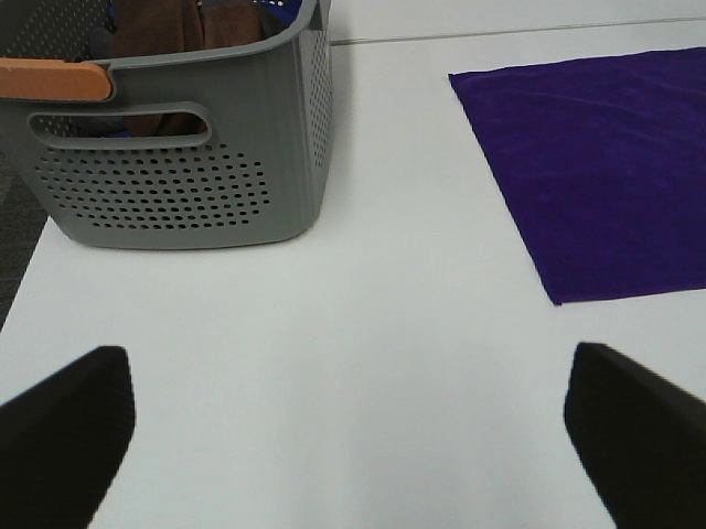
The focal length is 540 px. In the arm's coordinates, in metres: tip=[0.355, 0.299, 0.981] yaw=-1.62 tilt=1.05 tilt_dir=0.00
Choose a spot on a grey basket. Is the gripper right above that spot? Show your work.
Grey basket: at (188, 144)
Where the gripper would land: below the image
Gap right in the image: about -0.117 m
Gap up in the image: about 0.233 m
Image right, in the arm's axes = (cos(yaw), sin(yaw)) = (cos(-1.62), sin(-1.62)) = (-0.049, -0.999)
Image up, in the arm's axes = (-sin(yaw), cos(yaw)) = (0.999, -0.049)
Move = gap right * image right + gap up * image up = -0.117 * (-0.049, -0.999) + 0.233 * (0.999, -0.049) = (0.238, 0.105) m
New position = tip + move = (0.355, 0.299) + (0.238, 0.105) = (0.593, 0.404) m
Length of the move = sqrt(0.238^2 + 0.105^2) = 0.260 m
Lined up (within 0.02 m)? 0.260 >= 0.02, so no
